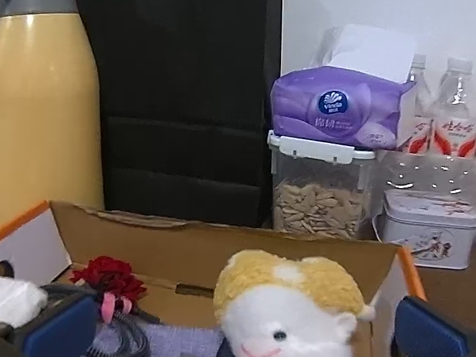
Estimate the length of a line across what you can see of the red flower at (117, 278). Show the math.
True span ≈ 5.5 cm
Opposite edges: (85, 267), (146, 288)
Apparent span = sqrt((146 - 85)^2 + (288 - 267)^2) = 65 px
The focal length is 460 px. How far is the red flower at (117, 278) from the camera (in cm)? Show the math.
Distance from the camera = focal length * true span / apparent span = 460 * 5.5 / 65 = 38.9 cm
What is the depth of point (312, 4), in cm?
54.3
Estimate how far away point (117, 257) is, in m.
0.414
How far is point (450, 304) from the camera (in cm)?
39.9
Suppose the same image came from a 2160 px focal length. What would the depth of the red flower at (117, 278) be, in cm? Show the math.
Distance from the camera = focal length * true span / apparent span = 2160 * 5.5 / 65 = 182.8 cm
